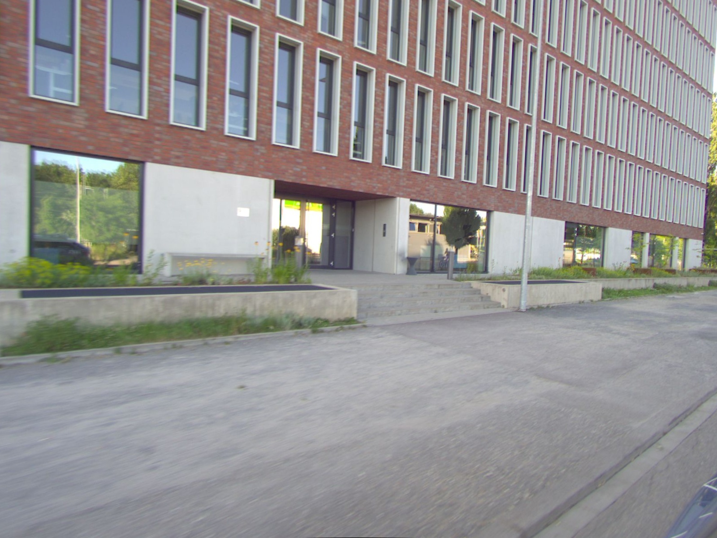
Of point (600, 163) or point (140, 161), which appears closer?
point (140, 161)

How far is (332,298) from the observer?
8.58 m

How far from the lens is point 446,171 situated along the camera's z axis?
17.0 metres

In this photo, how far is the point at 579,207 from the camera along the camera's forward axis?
74.7 feet

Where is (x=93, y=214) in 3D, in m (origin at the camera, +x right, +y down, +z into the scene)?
(-6.00, -1.19, 10.10)

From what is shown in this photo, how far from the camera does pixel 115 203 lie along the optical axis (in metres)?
10.3

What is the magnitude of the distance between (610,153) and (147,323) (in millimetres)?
25594

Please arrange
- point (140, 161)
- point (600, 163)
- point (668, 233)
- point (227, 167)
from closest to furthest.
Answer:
1. point (140, 161)
2. point (227, 167)
3. point (600, 163)
4. point (668, 233)

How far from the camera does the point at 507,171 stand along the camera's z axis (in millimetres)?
19633

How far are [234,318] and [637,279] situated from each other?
1989 centimetres

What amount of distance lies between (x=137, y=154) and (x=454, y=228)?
15.3 meters

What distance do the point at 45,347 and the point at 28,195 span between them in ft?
17.8

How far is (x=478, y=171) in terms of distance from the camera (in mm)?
17807

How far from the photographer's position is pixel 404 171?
15.3 meters

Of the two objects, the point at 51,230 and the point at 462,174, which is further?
the point at 462,174

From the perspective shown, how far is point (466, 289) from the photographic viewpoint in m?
12.4

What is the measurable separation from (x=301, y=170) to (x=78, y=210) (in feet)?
18.7

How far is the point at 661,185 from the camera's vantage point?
28956 millimetres

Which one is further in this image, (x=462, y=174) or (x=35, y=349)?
(x=462, y=174)

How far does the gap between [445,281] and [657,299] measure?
9329mm

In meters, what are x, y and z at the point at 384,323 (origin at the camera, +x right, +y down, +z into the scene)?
(0.51, 1.02, 8.64)

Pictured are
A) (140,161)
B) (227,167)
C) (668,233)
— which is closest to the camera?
(140,161)

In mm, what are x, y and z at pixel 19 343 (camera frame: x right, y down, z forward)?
(-4154, 879, 5477)
